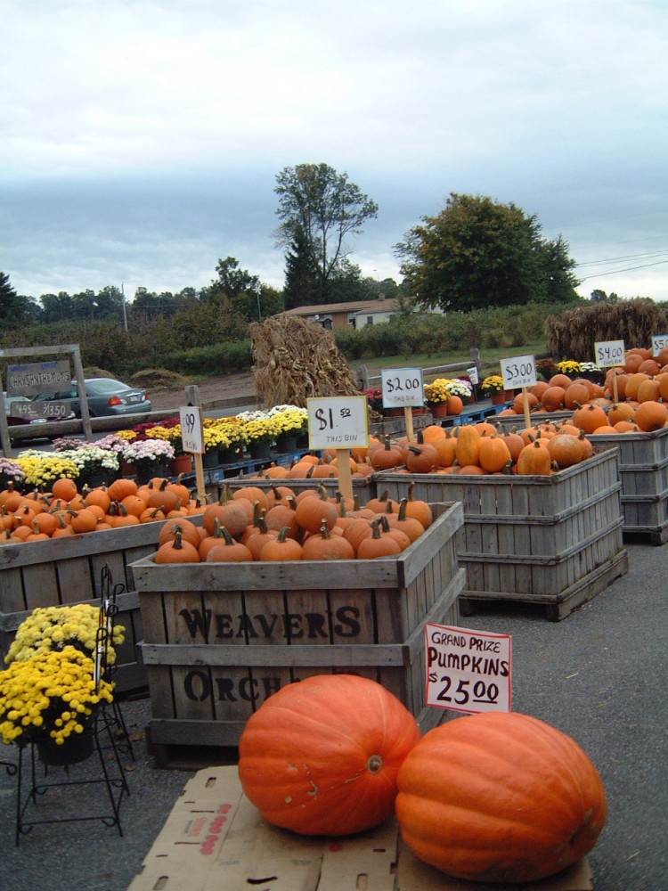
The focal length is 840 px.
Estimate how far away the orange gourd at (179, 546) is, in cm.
390.2
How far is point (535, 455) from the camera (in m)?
5.723
